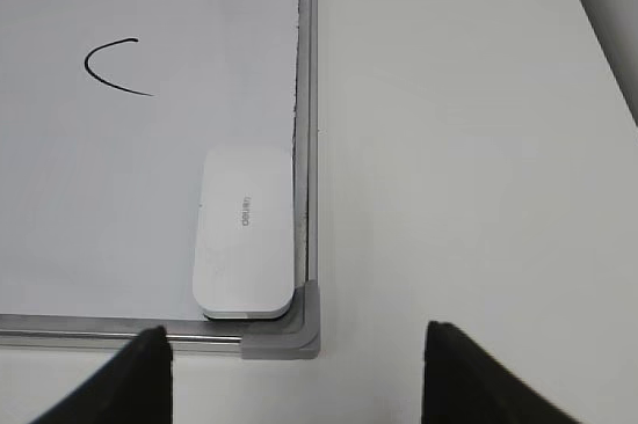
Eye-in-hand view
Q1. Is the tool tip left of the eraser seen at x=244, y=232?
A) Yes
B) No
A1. B

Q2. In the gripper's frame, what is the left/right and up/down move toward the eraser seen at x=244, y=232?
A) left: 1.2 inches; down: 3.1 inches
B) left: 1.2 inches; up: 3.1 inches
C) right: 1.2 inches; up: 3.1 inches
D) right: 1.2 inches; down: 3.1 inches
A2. A

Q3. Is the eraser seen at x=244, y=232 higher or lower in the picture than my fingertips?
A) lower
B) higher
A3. B

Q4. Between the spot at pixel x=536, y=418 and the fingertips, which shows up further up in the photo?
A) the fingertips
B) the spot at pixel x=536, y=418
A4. A

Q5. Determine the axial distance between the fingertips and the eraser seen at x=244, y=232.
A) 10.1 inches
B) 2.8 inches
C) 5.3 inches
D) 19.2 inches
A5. A

